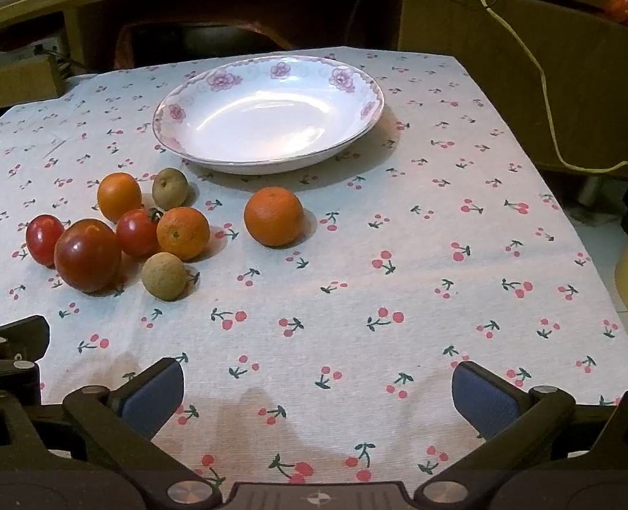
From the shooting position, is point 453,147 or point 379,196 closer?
point 379,196

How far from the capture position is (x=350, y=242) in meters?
0.261

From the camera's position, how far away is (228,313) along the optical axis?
0.226m

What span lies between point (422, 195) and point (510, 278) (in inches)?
3.41

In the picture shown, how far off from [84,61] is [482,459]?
23.36 inches

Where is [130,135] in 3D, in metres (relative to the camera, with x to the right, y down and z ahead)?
(-0.168, -0.110, 0.365)

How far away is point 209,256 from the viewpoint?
258 mm

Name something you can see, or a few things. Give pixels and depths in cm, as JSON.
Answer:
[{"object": "tabletop", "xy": [435, 209], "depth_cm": 27.7}]

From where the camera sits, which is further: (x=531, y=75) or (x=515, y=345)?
(x=531, y=75)

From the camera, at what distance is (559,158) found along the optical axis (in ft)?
1.658

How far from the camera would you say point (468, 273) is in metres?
0.237

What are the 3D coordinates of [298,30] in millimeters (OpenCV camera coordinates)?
(-21, -287, 506)

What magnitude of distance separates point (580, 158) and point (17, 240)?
66.9cm

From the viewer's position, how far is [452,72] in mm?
436

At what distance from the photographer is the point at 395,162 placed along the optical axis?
1.042 feet

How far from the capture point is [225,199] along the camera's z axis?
0.297 m

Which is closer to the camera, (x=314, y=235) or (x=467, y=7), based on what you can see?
(x=314, y=235)

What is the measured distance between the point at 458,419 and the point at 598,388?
0.079m
